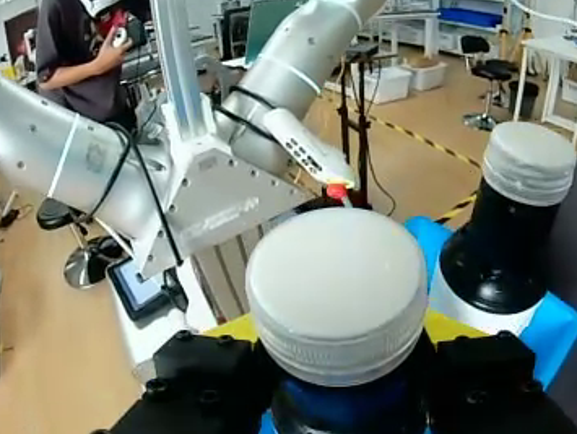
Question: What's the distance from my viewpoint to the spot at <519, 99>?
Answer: ~1677mm

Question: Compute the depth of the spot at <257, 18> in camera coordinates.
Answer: ~919mm

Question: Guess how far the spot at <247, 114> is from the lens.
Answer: ~482mm

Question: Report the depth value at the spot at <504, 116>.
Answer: ~2152mm

